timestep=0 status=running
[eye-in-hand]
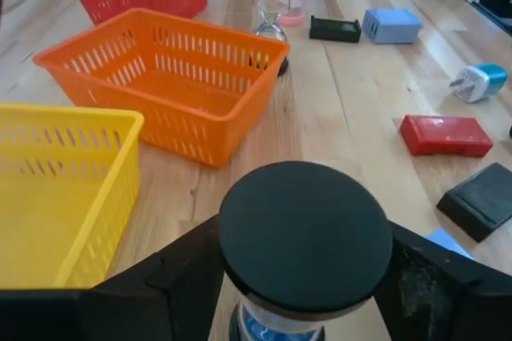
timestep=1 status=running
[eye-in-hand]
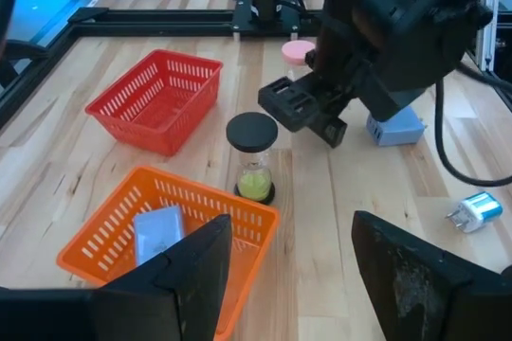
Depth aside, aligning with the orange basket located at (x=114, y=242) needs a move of 15.7 cm to the left and 10.5 cm down.
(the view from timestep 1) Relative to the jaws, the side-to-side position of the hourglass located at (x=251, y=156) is 2.5 cm to the left.
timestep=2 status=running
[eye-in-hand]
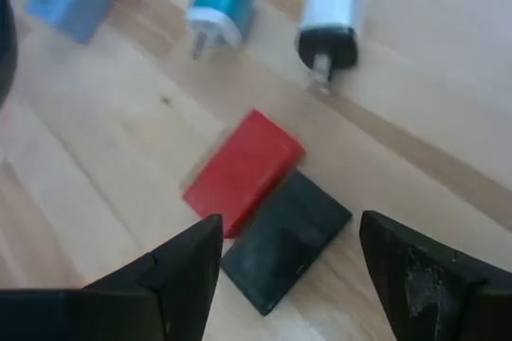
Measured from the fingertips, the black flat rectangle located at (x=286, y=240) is 3.8 cm away.
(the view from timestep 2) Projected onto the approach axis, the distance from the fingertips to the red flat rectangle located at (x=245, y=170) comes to 5.3 cm.
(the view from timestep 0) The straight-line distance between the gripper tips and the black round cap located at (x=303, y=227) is 3.3 cm.
